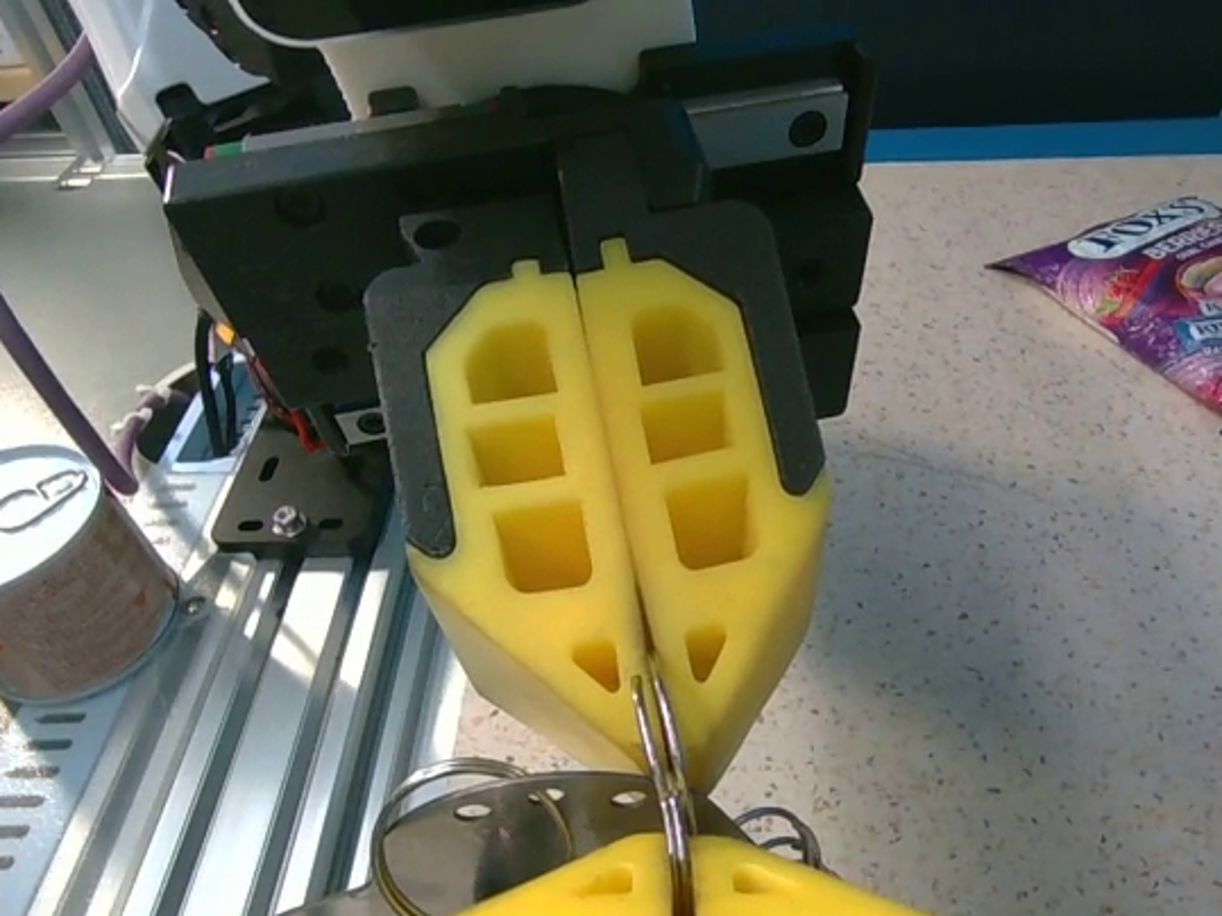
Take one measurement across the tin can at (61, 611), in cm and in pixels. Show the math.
True span ≈ 9.5 cm
Edges: (61, 447), (61, 704)
Span in the image = 704 - 447 = 257 px
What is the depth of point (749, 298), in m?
0.114
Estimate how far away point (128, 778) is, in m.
0.309
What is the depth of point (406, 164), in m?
0.118
